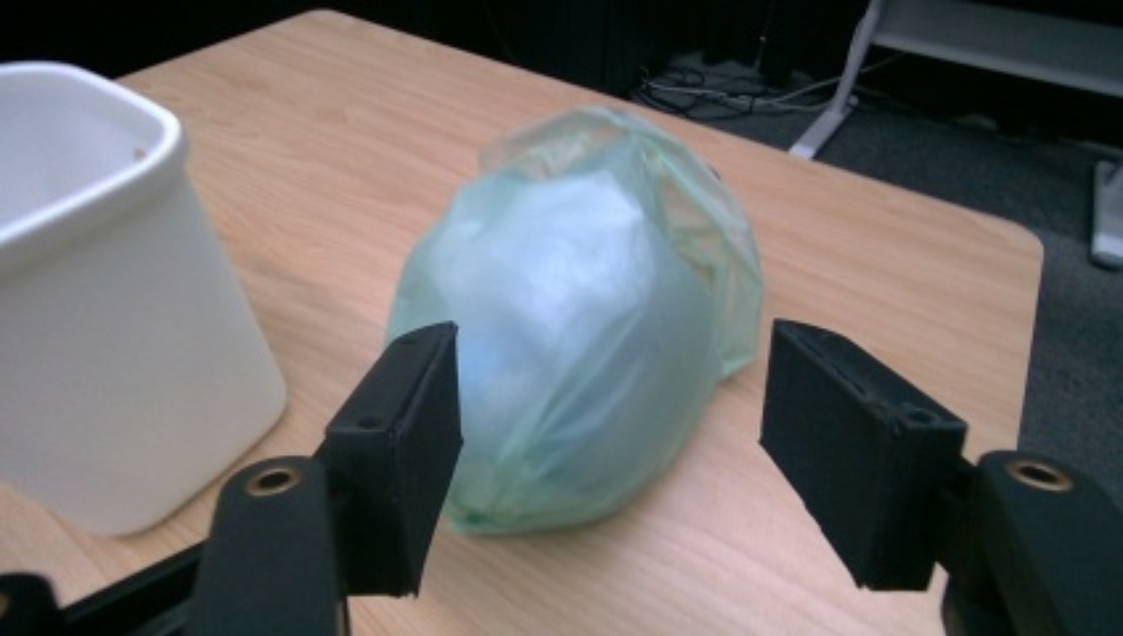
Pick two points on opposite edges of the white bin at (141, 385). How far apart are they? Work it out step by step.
Actual size ≈ 18.4 cm
Edges: (143, 99), (143, 528)
Size in the image = 528 - 99 = 429 px
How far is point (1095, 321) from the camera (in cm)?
125.0
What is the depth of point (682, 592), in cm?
24.7
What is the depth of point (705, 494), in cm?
27.8
